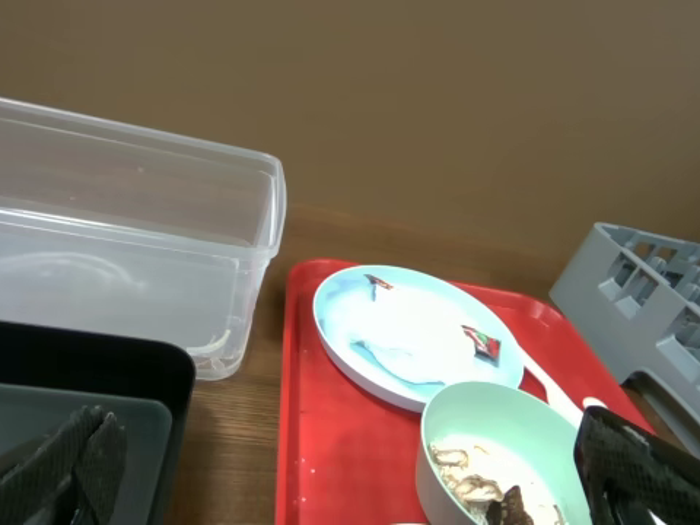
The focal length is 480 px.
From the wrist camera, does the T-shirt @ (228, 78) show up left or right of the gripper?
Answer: Not in view
Sideways adjustment for the plate @ (394, 343)?
Answer: Right 1.4 inches
Where in the image do you see the green bowl, and how far from the camera (in inches)?
Answer: (467, 425), 12.7 inches
